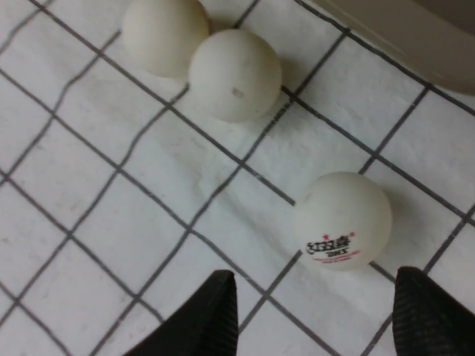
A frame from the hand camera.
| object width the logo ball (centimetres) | 3.9 |
